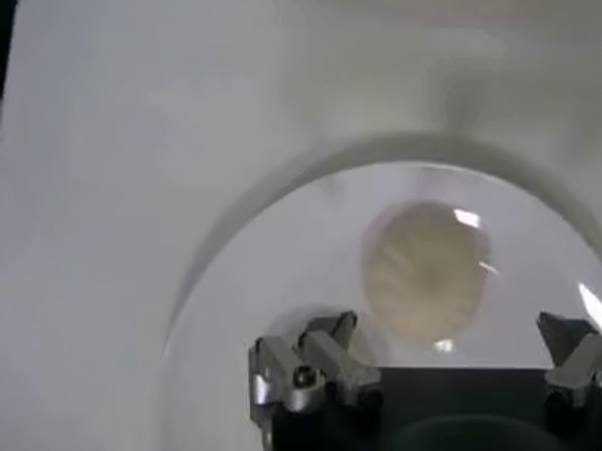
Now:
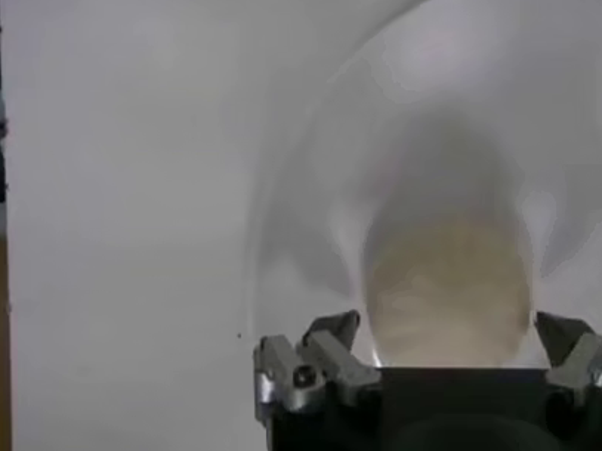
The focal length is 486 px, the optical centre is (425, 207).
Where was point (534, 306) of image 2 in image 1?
hidden
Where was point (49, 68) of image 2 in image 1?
[18, 177]
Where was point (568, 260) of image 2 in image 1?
hidden
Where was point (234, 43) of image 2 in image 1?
[175, 174]
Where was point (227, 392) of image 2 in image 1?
out of view
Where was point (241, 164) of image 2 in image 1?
[167, 272]
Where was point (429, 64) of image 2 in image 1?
[328, 211]
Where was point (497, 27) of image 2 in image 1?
[386, 188]
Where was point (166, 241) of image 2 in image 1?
[95, 328]
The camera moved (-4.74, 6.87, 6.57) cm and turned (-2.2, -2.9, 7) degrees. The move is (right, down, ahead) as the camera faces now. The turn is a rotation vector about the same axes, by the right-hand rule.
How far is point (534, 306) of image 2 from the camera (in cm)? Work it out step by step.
Same point in image 1: hidden, so can't triangulate
Depth ≈ 24.9 cm
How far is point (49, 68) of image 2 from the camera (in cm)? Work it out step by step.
Same point in image 1: (18, 177)
Lens distortion: small
With the camera's turn undone = (18, 177) rotated by (2.2, 2.9, -7) degrees = (56, 206)
Disparity in y = 206 - 68 = 138 px
Pixels from centre = 206 - 207 = -1 px
Depth = (focal length * move down - pixels from centre * move ahead) / disparity = (486 * 6.87 - (-1) * 6.57) / 138 = (3338.82 - (-6.57)) / 138 = 3345.39 / 138 = 24.2 cm
